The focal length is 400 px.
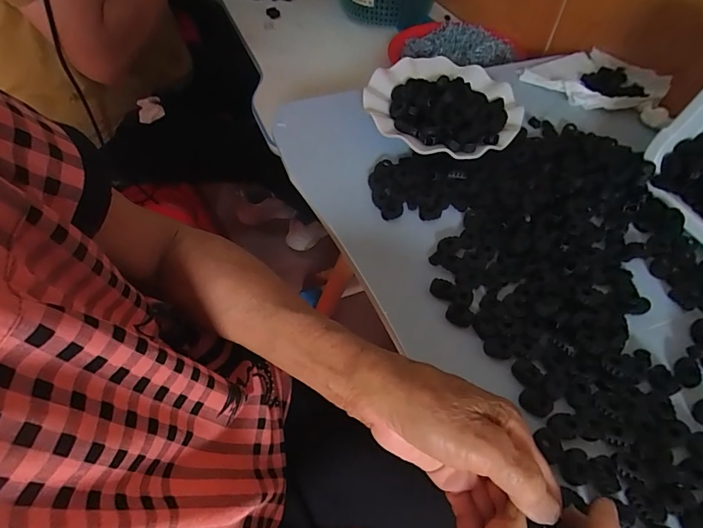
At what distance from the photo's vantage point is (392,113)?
1.532ft

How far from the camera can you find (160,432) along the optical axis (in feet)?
0.729

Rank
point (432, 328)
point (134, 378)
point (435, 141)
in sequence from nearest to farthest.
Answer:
1. point (134, 378)
2. point (432, 328)
3. point (435, 141)

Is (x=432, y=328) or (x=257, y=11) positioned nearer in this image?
(x=432, y=328)

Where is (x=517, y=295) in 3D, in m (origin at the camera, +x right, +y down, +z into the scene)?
(0.141, 0.027, 0.341)

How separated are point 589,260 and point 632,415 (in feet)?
0.453

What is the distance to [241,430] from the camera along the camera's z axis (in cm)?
31.5

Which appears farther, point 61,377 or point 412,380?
point 412,380

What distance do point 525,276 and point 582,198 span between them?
0.366 feet

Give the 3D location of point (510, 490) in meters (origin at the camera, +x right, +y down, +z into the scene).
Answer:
(0.081, 0.115, 0.204)

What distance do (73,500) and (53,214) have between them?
0.438 ft

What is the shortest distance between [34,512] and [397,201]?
336 millimetres

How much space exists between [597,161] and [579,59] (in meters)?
0.258

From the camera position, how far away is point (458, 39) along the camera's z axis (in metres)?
0.699

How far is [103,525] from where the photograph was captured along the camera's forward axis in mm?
180

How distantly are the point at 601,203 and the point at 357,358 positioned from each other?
0.311m

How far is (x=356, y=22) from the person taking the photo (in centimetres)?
84.0

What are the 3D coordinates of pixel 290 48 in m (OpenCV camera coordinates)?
(-0.122, -0.431, 0.805)

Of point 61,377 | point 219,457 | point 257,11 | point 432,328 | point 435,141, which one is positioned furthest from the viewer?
point 257,11

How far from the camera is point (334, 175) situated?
1.415ft

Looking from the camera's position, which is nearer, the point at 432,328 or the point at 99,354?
the point at 99,354

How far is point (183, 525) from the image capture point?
0.729 ft

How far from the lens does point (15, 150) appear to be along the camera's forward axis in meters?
0.192
